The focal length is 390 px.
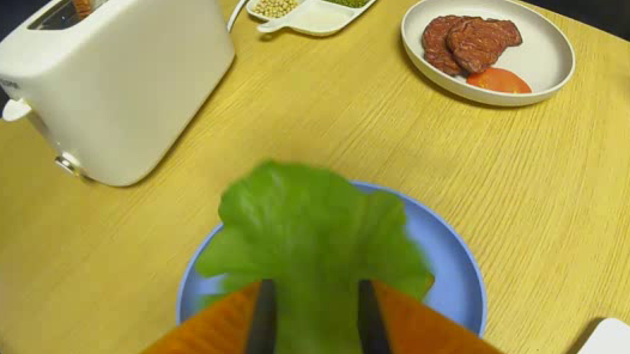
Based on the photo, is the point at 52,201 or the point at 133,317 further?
the point at 52,201

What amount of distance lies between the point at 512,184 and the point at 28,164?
0.500m

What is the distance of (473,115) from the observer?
1.154 feet

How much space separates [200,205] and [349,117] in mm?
163

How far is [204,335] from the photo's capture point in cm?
10.8

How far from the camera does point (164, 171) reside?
0.343 m

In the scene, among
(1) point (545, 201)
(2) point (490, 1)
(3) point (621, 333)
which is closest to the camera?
(3) point (621, 333)

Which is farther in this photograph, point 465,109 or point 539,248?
point 465,109

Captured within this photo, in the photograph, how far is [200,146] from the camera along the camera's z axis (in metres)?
0.357

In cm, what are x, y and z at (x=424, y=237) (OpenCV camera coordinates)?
(7.7, 5.0, 26.8)

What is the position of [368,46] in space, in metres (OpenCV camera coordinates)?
(0.061, -0.171, 0.422)

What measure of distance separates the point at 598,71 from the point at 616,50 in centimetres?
7.9

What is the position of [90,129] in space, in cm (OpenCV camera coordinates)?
(-16.9, -3.6, 25.9)

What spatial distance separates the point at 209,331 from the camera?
0.363ft

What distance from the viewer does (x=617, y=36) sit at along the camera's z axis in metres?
0.431

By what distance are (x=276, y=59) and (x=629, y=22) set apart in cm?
52.6

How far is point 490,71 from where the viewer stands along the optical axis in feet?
1.203

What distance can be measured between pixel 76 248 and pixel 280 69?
0.295m

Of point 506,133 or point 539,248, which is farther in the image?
point 506,133

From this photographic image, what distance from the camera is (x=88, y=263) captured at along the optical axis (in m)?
0.294

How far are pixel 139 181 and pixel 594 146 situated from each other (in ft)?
1.435

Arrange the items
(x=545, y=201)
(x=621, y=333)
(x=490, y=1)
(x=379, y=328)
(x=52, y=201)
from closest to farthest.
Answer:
(x=379, y=328), (x=621, y=333), (x=545, y=201), (x=52, y=201), (x=490, y=1)

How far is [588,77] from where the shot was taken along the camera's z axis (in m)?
0.365
